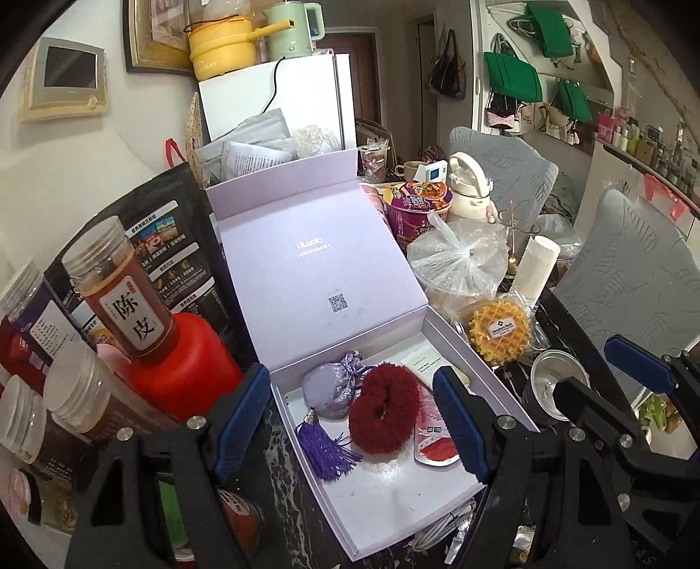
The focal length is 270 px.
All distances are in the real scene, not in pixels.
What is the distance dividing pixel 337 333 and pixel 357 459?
0.486 ft

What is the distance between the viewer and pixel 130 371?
0.18 metres

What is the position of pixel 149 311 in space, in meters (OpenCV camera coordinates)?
(-0.155, 0.012, 0.168)

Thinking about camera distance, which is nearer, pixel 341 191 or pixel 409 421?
pixel 409 421

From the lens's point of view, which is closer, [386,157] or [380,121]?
[386,157]

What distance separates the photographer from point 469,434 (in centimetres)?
7.3

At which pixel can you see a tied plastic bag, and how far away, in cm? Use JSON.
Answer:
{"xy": [460, 262], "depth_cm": 33.6}

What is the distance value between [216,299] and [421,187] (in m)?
0.44

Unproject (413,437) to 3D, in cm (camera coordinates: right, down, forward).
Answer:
(7.4, 16.1, 27.0)

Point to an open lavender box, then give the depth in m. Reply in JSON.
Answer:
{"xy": [394, 490], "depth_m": 0.228}

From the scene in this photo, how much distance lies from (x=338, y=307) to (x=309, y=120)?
0.76 metres

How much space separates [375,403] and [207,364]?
169 mm

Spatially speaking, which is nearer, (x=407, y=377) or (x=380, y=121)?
(x=407, y=377)

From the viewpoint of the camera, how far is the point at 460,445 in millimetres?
79

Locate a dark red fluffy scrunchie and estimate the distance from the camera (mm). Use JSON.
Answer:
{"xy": [385, 412], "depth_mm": 256}

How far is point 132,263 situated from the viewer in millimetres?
148

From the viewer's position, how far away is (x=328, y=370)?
302 millimetres

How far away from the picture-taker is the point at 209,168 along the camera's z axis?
44.4 cm

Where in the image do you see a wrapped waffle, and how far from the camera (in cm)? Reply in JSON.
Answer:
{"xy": [499, 328], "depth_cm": 31.4}

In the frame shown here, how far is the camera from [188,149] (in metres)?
0.40

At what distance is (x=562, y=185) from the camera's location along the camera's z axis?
4.596 ft

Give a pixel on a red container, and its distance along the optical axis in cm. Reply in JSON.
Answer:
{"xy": [184, 363], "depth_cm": 19.0}

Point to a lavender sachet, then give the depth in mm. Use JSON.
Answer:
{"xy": [330, 392], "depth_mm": 289}
